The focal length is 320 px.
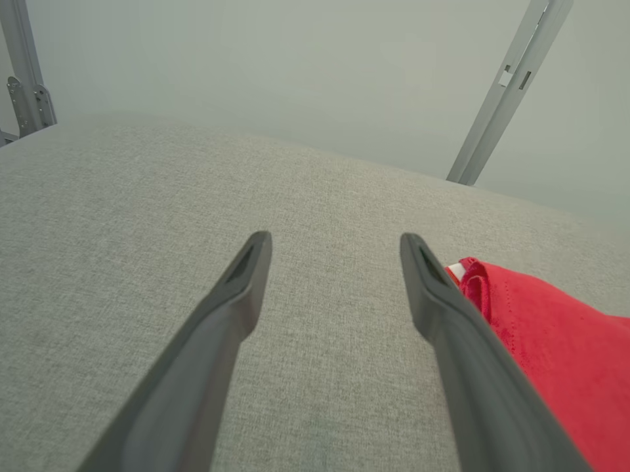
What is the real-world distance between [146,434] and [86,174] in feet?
0.993

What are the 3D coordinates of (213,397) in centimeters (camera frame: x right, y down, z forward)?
(-2.0, 3.3, 6.5)

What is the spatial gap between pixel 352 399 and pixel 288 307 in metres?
0.067

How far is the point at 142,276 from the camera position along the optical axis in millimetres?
208

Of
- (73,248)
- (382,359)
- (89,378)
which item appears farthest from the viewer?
(73,248)

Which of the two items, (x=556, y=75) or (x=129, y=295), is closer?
(x=129, y=295)

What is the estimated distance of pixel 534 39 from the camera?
551 millimetres

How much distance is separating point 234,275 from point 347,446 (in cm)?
12.4

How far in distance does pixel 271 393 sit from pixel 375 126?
2.043 feet

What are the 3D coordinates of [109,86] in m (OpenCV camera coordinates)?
(-0.463, -0.337, 0.700)

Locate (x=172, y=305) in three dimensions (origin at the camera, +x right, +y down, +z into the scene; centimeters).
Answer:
(-8.6, 4.2, 19.6)

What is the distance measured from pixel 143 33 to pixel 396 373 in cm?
76.7

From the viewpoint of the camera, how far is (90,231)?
229mm

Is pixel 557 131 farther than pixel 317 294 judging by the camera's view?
Yes

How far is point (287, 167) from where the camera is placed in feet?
1.167

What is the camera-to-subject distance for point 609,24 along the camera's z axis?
0.519 m

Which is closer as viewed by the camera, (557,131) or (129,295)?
(129,295)

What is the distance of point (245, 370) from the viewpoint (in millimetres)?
176

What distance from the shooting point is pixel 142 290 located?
200 millimetres

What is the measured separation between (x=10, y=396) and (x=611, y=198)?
102.1cm

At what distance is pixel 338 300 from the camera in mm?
220

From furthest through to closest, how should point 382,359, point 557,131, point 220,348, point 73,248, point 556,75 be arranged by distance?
1. point 557,131
2. point 556,75
3. point 73,248
4. point 382,359
5. point 220,348

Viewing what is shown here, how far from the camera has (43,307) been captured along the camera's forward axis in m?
0.181
